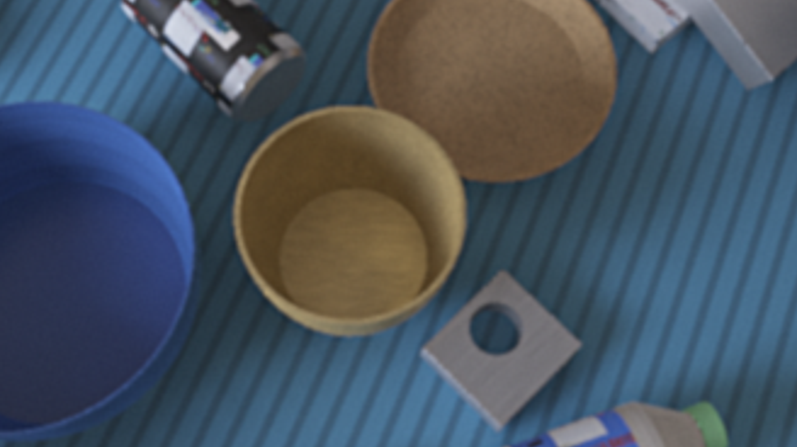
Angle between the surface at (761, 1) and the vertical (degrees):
73
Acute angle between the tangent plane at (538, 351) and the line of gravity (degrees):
90
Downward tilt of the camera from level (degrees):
71
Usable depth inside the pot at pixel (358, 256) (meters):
0.091
